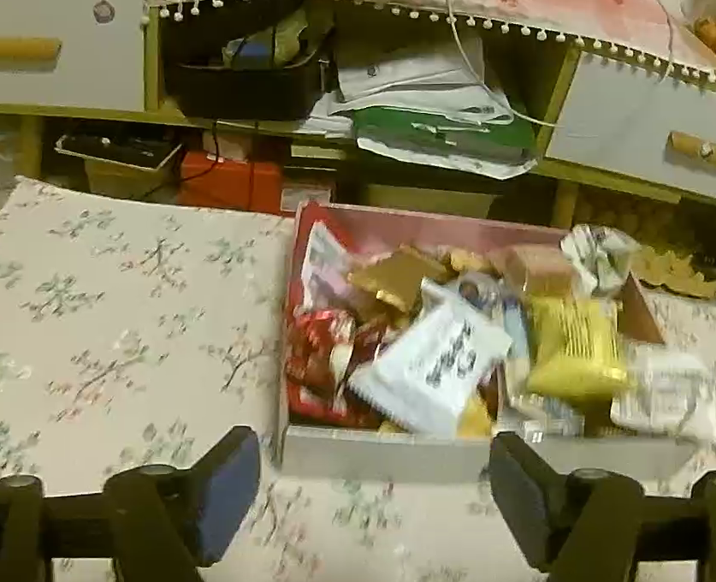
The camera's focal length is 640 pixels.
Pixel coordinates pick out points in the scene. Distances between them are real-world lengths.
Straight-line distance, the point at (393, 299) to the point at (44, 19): 659 mm.
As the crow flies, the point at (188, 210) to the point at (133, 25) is 386 mm.
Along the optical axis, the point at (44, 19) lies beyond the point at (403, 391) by 384 mm.
